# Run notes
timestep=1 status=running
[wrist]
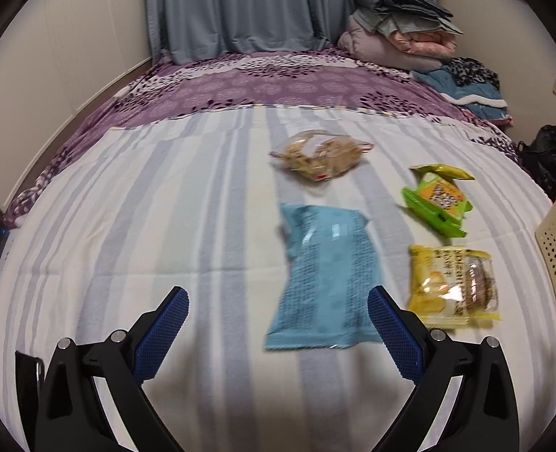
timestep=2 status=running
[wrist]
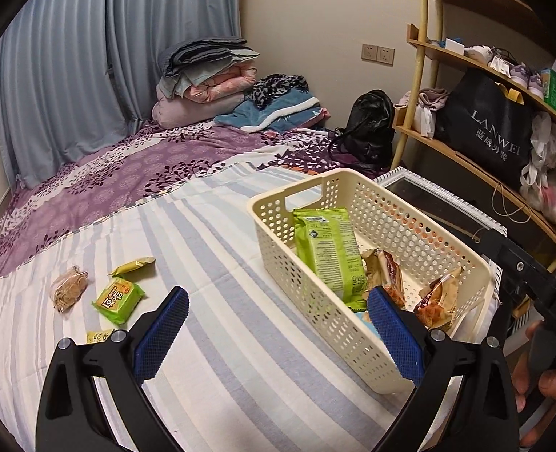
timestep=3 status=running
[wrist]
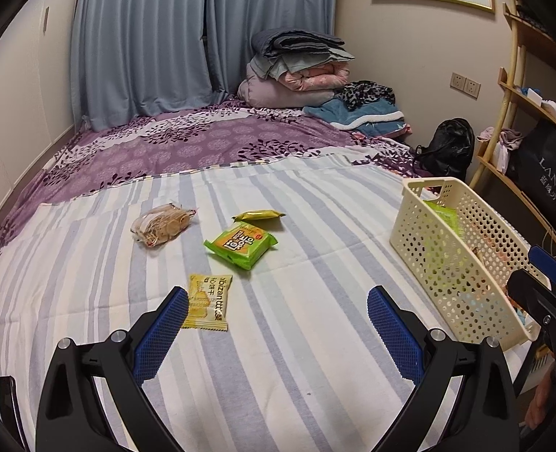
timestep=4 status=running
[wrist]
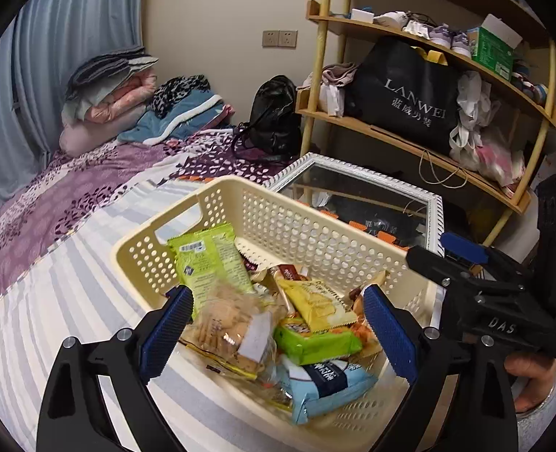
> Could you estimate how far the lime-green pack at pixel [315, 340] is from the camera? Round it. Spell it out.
Sixteen centimetres.
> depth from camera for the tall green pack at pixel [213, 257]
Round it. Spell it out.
Twenty-three centimetres.
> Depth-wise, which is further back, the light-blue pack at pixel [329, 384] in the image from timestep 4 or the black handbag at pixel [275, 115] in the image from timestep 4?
The black handbag.
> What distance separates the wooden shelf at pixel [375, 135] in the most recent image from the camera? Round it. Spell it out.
Fifty-three centimetres.
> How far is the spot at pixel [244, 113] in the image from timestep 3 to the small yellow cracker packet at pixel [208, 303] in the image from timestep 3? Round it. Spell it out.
One hundred fourteen centimetres.
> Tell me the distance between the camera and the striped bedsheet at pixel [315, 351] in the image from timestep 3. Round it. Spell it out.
Twenty centimetres.
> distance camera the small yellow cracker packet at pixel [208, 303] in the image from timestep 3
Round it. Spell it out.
Twenty-three centimetres.
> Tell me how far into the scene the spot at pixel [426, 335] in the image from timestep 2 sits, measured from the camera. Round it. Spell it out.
Six centimetres.
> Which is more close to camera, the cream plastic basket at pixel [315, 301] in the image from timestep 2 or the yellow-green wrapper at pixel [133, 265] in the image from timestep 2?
The cream plastic basket.
